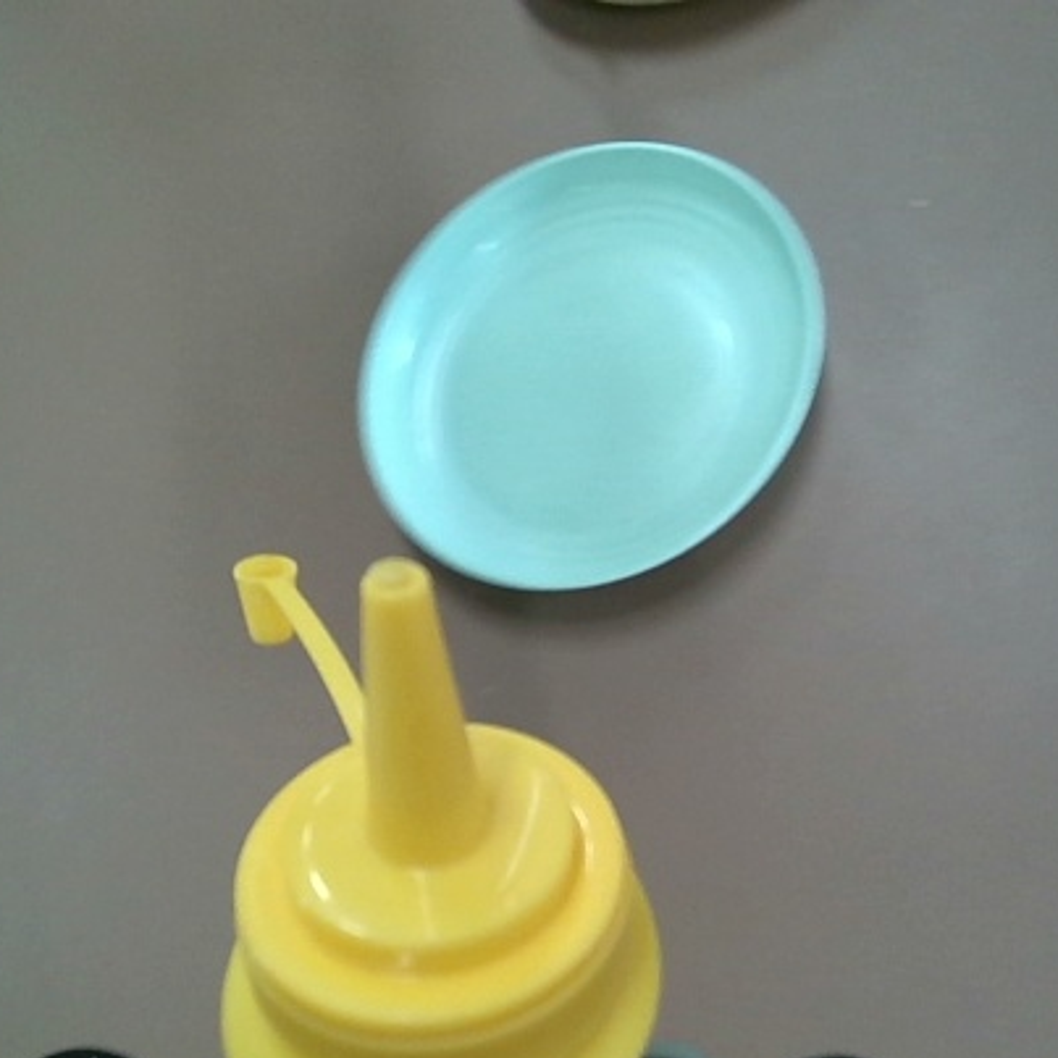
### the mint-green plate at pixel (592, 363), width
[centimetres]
Just about 20 cm.

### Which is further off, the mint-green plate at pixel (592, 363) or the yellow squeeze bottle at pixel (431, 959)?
The mint-green plate.

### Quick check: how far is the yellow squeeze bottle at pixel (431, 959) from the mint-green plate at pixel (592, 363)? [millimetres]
Somewhere around 377 mm.

